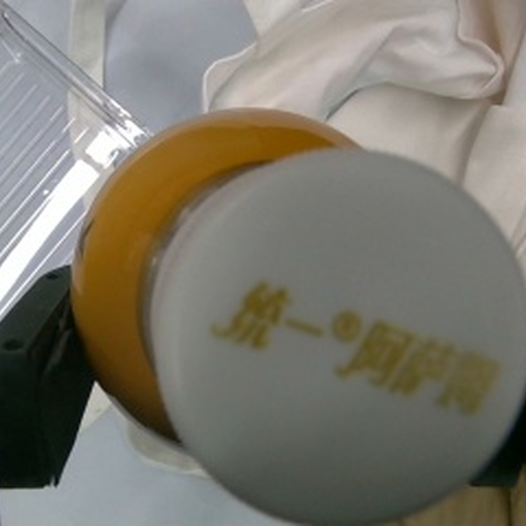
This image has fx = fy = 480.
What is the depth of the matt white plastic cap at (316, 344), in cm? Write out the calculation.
True size: about 4.0 cm
Edge pixels: (164, 390), (523, 283)
Size in the image = sqrt((523 - 164)^2 + (390 - 283)^2) = 375 px
Distance = focal length * true size / size in the image = 480 * 4.0 / 375 = 5.1 cm
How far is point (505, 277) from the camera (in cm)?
5.0
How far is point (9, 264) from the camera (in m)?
0.302
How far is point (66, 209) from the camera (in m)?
0.303
